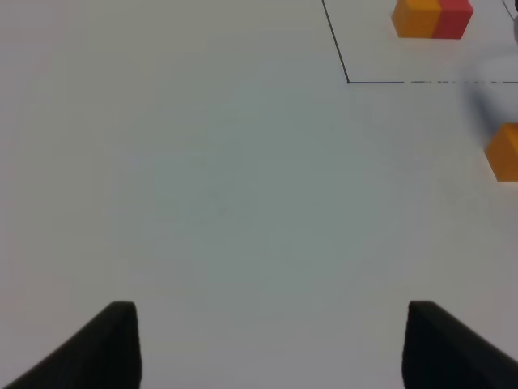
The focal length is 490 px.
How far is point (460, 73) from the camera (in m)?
0.47
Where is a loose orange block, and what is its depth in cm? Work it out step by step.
Location: (503, 151)
Edges: (501, 126), (501, 181)
Apparent span = 181 - 126 = 55 px
Actual span ~ 4.3 cm
Depth = focal length * actual span / apparent span = 490 * 4.3 / 55 = 38.3 cm
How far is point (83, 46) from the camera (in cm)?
44.5
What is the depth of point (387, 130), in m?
0.41
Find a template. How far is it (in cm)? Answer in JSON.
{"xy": [372, 61], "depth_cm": 46.8}
